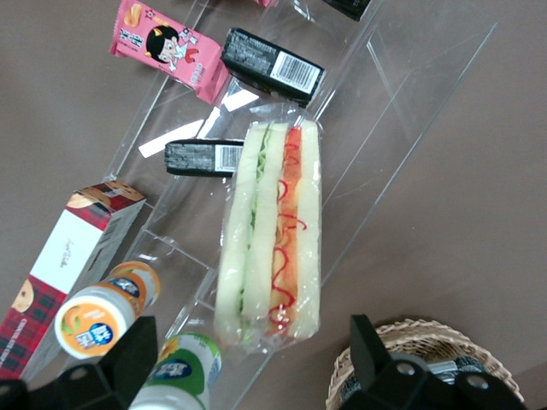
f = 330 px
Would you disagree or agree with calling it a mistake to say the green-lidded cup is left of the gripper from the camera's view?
disagree
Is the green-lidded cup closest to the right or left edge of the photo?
left
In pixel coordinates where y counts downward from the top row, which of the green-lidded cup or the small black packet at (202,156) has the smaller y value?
the small black packet
